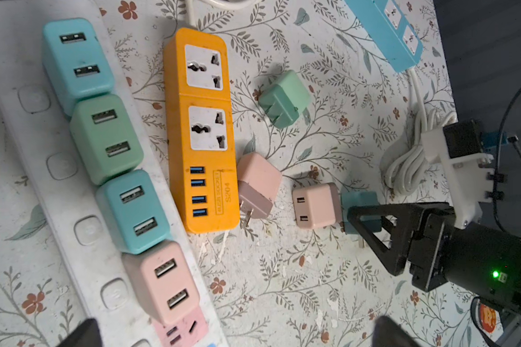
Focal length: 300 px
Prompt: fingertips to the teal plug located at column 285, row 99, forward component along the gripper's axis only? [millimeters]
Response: 237 millimetres

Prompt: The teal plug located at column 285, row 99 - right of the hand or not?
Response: yes

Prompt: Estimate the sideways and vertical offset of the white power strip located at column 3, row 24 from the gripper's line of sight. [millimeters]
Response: left: 140 millimetres, up: 75 millimetres

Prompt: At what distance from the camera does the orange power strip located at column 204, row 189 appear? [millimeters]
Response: 240 millimetres

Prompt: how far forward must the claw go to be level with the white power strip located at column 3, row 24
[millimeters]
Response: 136 millimetres

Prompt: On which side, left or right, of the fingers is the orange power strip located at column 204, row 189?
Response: left

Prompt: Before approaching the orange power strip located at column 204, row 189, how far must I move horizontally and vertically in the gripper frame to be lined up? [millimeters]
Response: left: 24 millimetres, down: 39 millimetres

